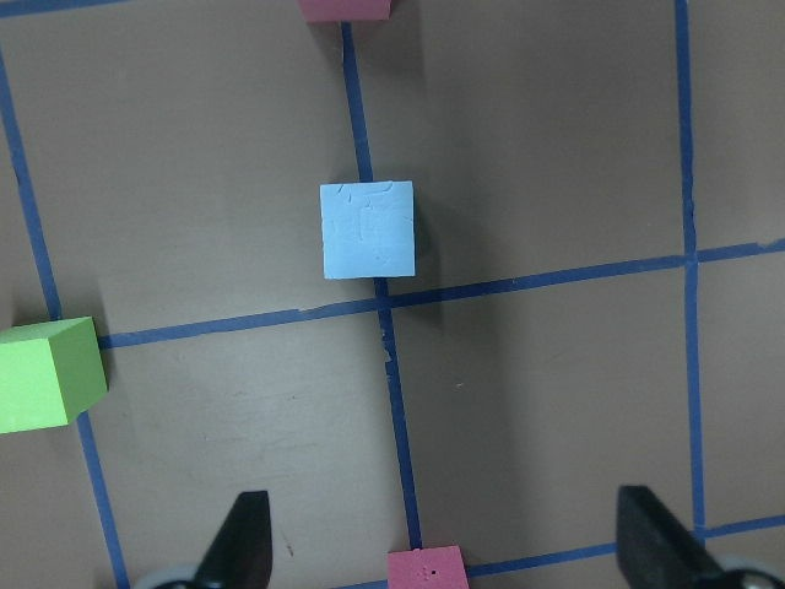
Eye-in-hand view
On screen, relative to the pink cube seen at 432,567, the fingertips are higher.
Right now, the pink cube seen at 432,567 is 33.0 cm from the gripper tips.
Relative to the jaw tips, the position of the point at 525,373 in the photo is higher.
